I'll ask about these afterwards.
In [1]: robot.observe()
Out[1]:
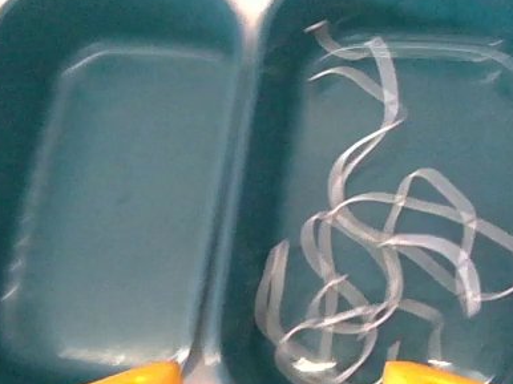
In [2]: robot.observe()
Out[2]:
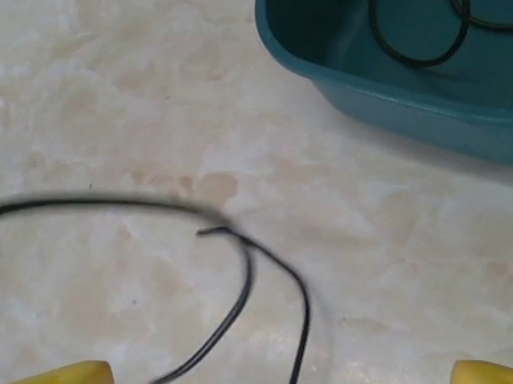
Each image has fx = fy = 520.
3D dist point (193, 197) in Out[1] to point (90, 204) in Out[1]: 7.0 cm
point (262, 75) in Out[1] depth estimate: 27.6 cm
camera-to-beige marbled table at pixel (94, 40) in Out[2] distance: 39.0 cm
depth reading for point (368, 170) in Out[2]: 25.4 cm
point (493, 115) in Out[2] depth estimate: 16.8 cm
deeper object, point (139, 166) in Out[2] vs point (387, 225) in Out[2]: point (139, 166) in Out[2]
